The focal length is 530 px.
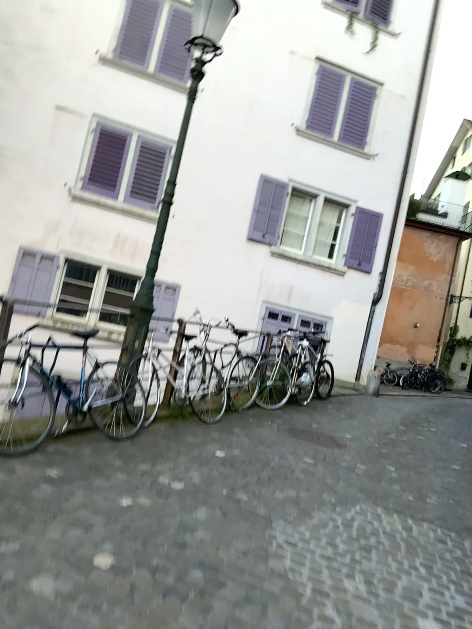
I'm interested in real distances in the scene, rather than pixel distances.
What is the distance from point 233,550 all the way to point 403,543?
1237 mm

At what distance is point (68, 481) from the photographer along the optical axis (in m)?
3.08

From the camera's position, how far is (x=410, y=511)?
393cm

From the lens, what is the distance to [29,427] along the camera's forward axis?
370 cm

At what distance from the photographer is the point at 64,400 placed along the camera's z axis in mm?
3912

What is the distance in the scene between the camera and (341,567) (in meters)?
2.75

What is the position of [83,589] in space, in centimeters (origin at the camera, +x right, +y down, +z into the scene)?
(-60, 112, 208)

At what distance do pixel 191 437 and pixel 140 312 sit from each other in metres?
1.23

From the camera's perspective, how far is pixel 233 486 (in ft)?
11.9

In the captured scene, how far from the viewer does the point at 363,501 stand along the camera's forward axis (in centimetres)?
389

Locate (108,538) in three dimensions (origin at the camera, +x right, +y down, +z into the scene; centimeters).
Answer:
(-61, 110, 252)

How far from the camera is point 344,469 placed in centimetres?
462

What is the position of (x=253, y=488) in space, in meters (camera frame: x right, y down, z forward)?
(0.12, 1.26, 3.65)

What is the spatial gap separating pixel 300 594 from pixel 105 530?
3.20 ft

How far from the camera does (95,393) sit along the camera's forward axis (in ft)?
13.4
